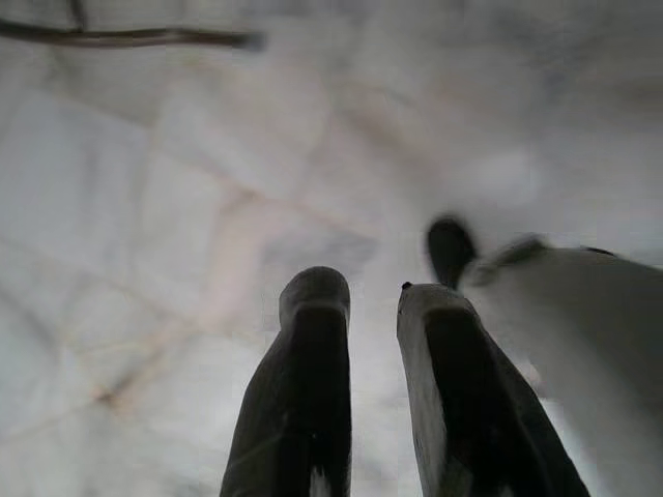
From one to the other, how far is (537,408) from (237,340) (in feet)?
2.317

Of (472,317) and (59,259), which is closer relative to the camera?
(472,317)

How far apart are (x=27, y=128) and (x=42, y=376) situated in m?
0.489

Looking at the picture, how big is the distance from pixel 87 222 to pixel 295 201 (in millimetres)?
427

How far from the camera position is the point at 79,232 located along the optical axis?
31.48 inches

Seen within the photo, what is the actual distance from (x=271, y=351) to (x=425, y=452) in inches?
1.22

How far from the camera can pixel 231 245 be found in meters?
0.703

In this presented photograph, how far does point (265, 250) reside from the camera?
688 mm

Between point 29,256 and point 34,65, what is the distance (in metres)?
0.365

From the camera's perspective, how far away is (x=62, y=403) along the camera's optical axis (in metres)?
0.843

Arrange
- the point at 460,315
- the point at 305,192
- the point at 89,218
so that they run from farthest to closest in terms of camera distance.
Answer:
the point at 89,218, the point at 305,192, the point at 460,315

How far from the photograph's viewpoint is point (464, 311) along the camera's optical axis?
0.077 metres

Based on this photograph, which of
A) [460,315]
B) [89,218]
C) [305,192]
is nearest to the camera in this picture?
[460,315]

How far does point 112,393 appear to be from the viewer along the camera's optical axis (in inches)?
32.13

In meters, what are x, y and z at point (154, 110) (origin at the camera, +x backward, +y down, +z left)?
(-0.758, -0.249, 0.324)

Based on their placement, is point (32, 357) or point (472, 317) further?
point (32, 357)

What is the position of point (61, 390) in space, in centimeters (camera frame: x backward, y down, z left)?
(-83.9, 28.5, 54.5)

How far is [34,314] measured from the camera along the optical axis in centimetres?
82.8

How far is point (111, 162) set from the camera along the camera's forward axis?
2.569ft

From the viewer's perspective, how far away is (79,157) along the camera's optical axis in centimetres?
79.7

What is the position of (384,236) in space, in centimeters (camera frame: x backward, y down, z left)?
(-64.5, -1.7, -7.6)

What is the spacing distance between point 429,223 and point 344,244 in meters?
0.133

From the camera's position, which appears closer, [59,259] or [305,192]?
[305,192]
